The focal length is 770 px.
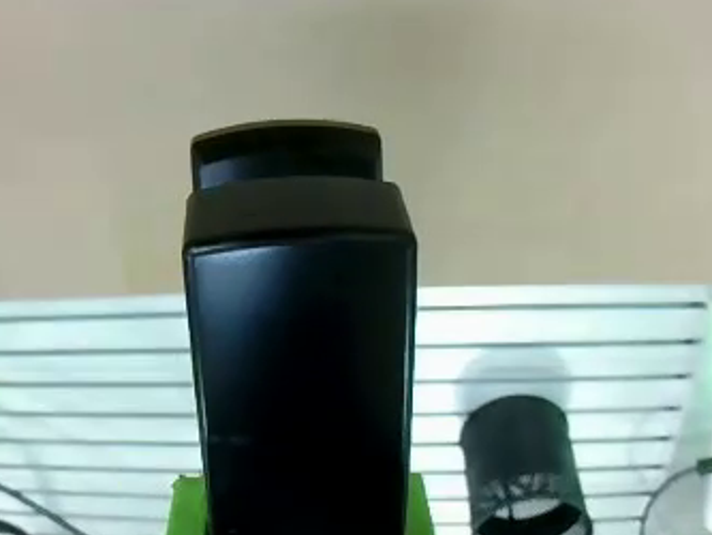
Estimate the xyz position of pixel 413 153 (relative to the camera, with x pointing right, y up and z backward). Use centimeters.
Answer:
(2.2, 4.3, -29.3)

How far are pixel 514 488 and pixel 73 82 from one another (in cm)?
36.2

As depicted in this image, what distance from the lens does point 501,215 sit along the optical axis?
1.003ft

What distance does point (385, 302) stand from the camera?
0.306ft

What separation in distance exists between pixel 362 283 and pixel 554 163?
0.721 ft

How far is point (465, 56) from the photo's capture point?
0.894 feet

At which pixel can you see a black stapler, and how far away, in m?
[300, 448], 0.097 m

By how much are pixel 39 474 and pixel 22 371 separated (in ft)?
0.36

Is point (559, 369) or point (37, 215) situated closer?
point (37, 215)

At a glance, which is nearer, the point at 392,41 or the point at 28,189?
the point at 392,41

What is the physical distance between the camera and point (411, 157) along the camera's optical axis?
294mm

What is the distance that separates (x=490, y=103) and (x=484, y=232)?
54 millimetres

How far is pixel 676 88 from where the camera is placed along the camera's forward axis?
275 millimetres

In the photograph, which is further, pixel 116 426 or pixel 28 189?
pixel 116 426

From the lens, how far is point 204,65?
0.28 metres

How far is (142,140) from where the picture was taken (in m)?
0.29

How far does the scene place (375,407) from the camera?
97 millimetres

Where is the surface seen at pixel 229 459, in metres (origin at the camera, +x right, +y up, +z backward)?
(-0.016, -0.024, -0.097)
